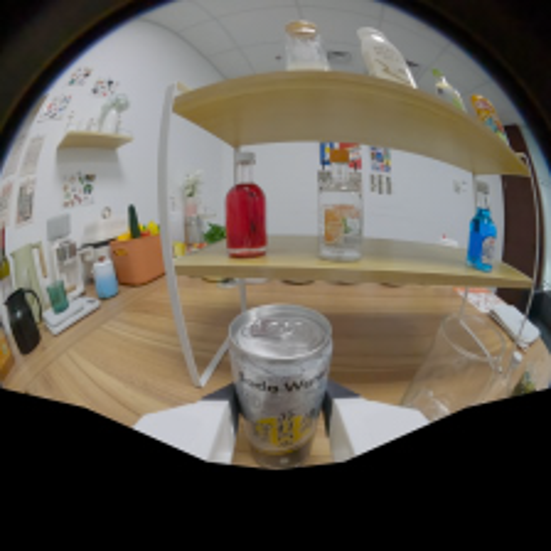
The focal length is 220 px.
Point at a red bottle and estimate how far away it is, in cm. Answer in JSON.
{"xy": [244, 202], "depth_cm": 17.7}
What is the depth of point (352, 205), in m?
0.158
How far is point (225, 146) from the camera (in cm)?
181.7
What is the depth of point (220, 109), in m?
0.164
